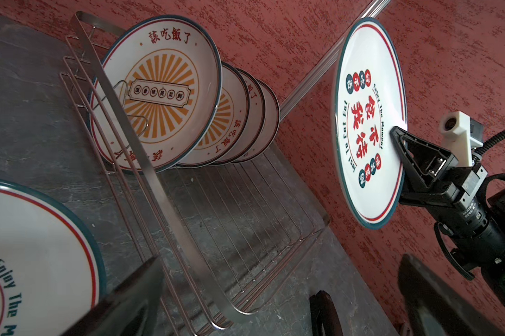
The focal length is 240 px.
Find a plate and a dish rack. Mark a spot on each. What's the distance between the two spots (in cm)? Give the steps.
Plate: at (369, 92), depth ≈ 26.5 cm
Dish rack: at (226, 227), depth ≈ 40.1 cm
Gap across the image ≈ 27.0 cm
Depth gap = 40.1 − 26.5 = 13.6 cm
Distance = √(gap across the image² + depth gap²) = √(27.0² + 13.6²) = 30.2 cm
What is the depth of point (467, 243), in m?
0.292
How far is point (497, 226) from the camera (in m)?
0.295
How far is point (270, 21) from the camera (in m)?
0.658
